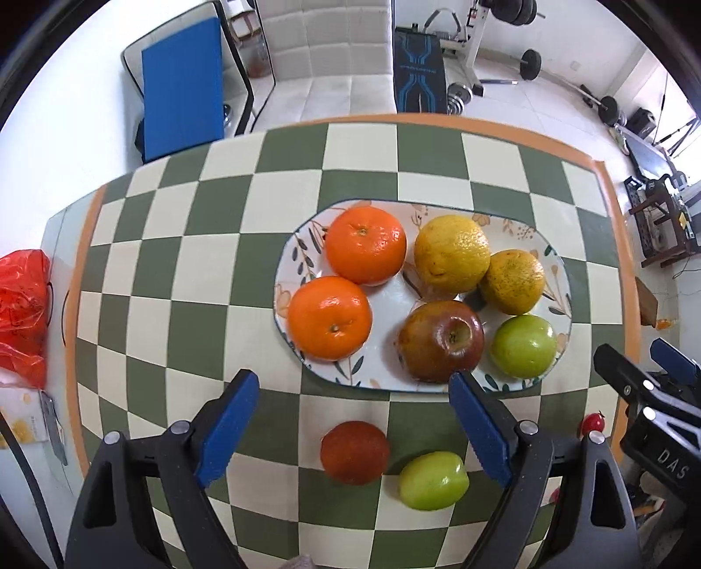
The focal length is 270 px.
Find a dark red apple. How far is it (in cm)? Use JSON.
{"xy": [440, 340], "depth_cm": 16.9}
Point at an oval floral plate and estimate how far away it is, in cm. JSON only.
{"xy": [386, 302], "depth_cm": 23.4}
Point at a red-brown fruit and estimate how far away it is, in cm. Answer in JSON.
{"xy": [355, 452], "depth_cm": 17.5}
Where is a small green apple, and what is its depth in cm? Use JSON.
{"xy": [433, 480], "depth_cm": 16.8}
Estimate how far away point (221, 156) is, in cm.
28.3
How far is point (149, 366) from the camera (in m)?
0.244
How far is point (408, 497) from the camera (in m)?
0.171
